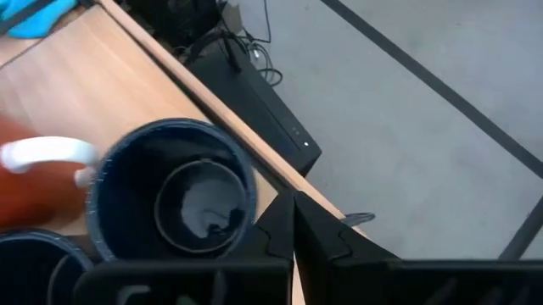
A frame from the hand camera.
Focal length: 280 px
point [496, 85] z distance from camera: 137.0 centimeters
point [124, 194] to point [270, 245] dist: 16.6 centimeters
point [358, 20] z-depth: 143.4 centimeters
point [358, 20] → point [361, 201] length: 93.7 centimeters
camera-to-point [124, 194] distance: 19.4 centimeters
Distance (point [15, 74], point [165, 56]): 20.3 centimeters
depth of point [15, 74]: 27.5 centimeters
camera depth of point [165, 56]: 43.9 centimeters
